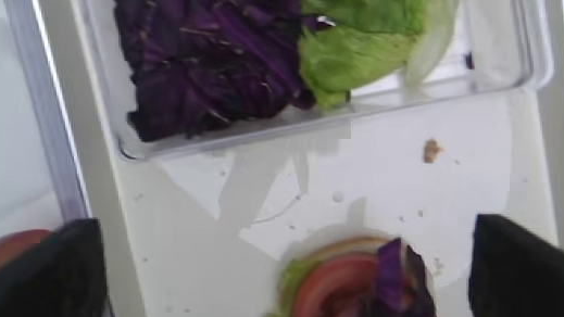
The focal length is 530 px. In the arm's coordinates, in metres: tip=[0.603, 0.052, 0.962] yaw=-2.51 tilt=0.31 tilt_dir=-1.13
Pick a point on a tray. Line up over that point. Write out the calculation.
Tray: pixel (502, 21)
Going straight down, the gripper lands at: (265, 161)
Gap right in the image ≈ 0.111 m
Gap up in the image ≈ 0.070 m
Image right, in the arm's axes = (cos(yaw), sin(yaw)) = (cos(-2.51), sin(-2.51)) = (-0.807, -0.590)
Image up, in the arm's axes = (-sin(yaw), cos(yaw)) = (0.590, -0.807)
Move = gap right · image right + gap up · image up = 0.111 · (-0.807, -0.590) + 0.070 · (0.590, -0.807) = (-0.048, -0.122) m
New position = tip + move = (0.603, 0.052) + (-0.048, -0.122) = (0.555, -0.070) m
Length of the move = √((-0.048)² + (-0.122)²) = 0.131 m
Lined up before the move (within 0.02 m)? 0.131 ≥ 0.02, so no
